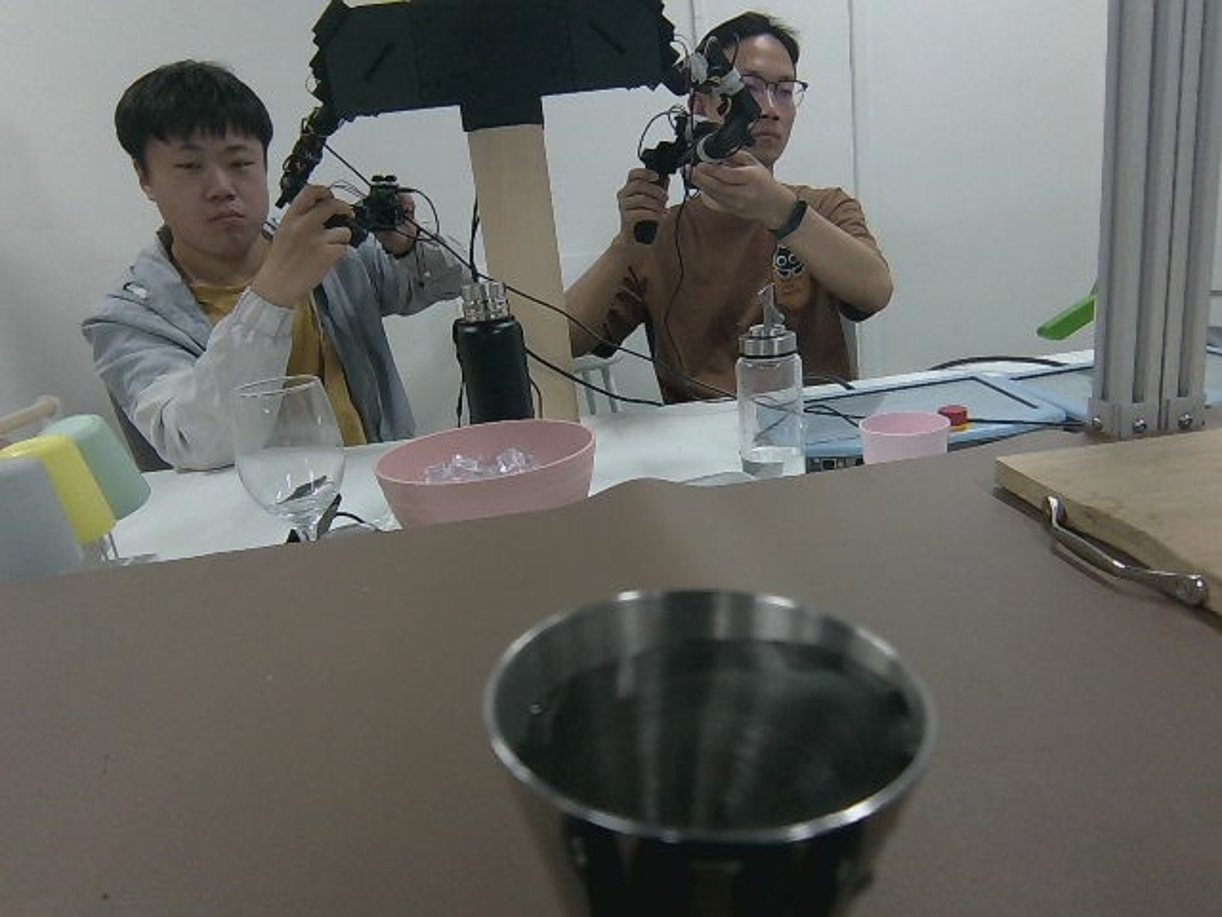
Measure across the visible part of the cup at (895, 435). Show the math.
Real size: about 7.1 cm
Edge pixels: (861, 440), (948, 428)
Size in the image = sqrt((948 - 861)^2 + (440 - 428)^2) = 88 px
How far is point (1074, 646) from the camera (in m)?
0.36
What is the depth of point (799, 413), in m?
0.82
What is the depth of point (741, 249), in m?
1.50
